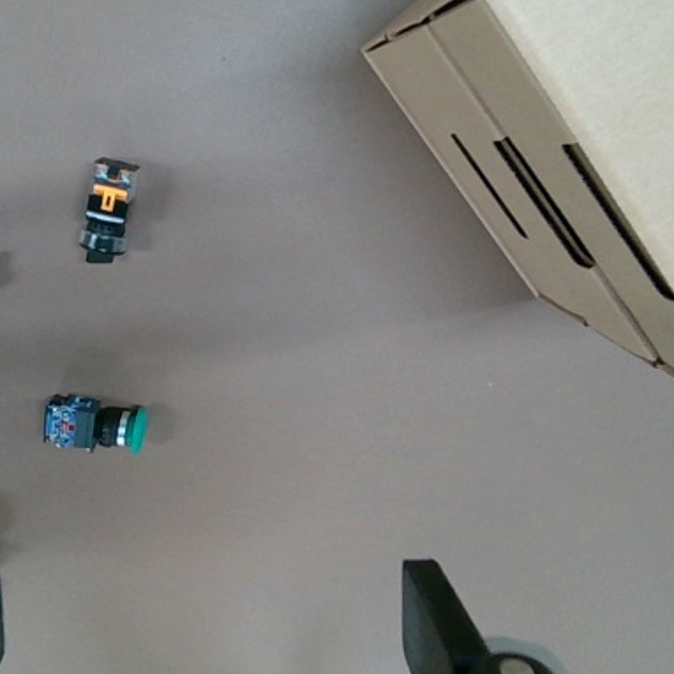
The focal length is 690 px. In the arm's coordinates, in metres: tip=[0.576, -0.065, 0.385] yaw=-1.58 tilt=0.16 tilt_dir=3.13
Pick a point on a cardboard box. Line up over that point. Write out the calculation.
Cardboard box: at (602, 74)
Going straight down, the gripper lands at: (228, 264)
Error right in the image ~ 0.151 m
Error up in the image ~ 0.122 m
Image right, in the arm's axes = (cos(yaw), sin(yaw)) = (cos(-1.58), sin(-1.58)) = (-0.009, -1.000)
Image up, in the arm's axes = (-sin(yaw), cos(yaw)) = (1.000, -0.009)
Move = error right * image right + error up * image up = 0.151 * (-0.009, -1.000) + 0.122 * (1.000, -0.009) = (0.121, -0.152) m
New position = tip + move = (0.576, -0.065) + (0.121, -0.152) = (0.697, -0.217) m
Distance to move = sqrt(0.121**2 + (-0.152)**2) = 0.194 m
Lined up before the move (within 0.02 m)? 0.194 >= 0.02, so no
